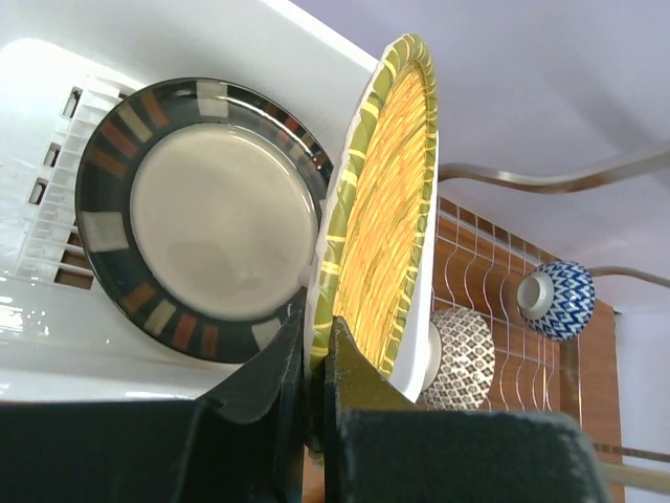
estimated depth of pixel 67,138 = 0.32 meters
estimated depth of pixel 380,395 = 0.08 meters
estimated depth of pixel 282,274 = 0.34 meters
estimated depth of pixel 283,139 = 0.36 meters
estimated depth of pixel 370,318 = 0.20 meters
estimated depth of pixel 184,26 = 0.30 meters
